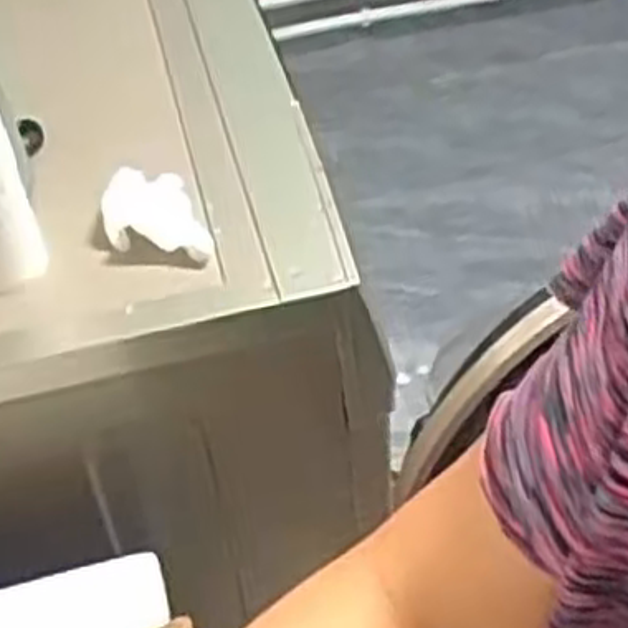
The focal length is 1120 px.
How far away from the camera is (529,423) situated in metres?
0.319

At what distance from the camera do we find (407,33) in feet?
6.344

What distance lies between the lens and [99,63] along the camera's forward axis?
1089 millimetres

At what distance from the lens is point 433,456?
936mm

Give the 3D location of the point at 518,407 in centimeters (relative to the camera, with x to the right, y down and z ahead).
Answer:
(6.0, 2.7, 32.8)

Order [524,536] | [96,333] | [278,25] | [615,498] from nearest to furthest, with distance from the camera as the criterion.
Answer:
1. [615,498]
2. [524,536]
3. [96,333]
4. [278,25]

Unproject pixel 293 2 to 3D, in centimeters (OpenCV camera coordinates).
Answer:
(-3.5, -53.2, 188.1)

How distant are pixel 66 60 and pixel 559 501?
0.877m

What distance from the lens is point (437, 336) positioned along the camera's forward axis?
1.904 meters

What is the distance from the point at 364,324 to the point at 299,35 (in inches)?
48.90

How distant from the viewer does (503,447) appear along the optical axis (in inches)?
12.86

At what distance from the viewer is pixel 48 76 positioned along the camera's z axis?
109.4 cm

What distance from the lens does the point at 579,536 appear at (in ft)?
0.984

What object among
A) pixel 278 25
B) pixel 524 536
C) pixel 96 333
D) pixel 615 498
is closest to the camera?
pixel 615 498

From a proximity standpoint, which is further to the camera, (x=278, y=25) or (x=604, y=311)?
(x=278, y=25)

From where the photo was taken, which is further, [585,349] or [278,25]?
[278,25]

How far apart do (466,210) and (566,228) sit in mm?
177

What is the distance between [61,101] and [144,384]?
0.509 meters

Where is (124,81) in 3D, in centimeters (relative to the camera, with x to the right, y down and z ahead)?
(-18.9, -23.3, 111.5)

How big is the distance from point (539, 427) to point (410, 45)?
1713 millimetres

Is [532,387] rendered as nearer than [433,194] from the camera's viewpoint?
Yes

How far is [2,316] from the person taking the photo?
696mm

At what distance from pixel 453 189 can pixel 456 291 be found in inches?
7.69
